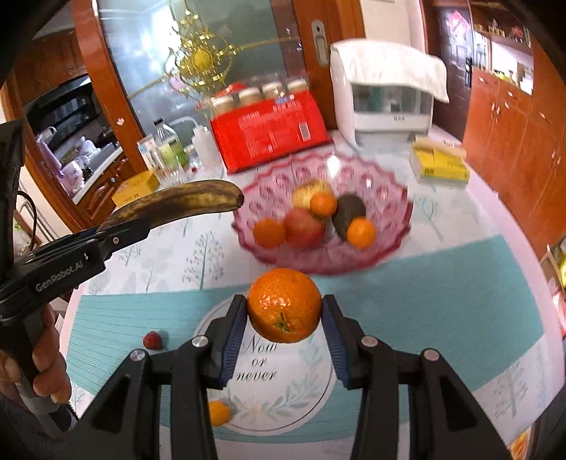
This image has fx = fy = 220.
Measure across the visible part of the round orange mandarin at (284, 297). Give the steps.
Physical span ≈ 4.1 cm
Endpoints: (284, 268), (284, 343)
Span in pixels = 343 - 268 = 75 px
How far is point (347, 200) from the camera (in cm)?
31.6
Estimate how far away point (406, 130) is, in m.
0.435
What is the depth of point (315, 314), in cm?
11.0
